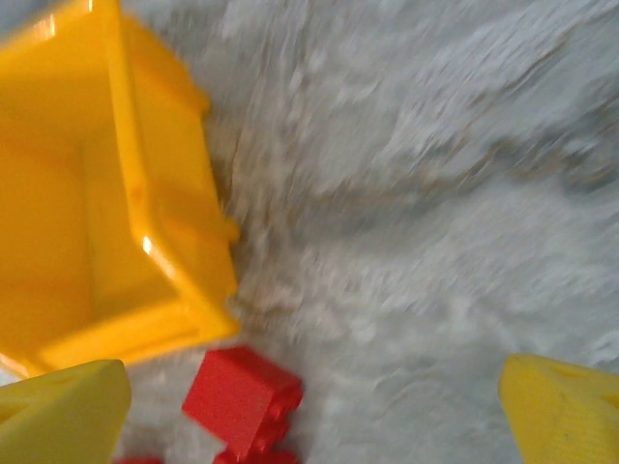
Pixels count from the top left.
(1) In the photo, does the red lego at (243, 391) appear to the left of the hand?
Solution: yes
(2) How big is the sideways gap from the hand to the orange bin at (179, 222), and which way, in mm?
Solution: left 61 millimeters
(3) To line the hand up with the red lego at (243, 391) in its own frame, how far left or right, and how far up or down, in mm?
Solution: left 30 millimeters, down 60 millimeters
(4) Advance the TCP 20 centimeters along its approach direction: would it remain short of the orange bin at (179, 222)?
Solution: no
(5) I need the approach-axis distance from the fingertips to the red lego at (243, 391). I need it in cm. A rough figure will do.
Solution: approximately 5 centimeters
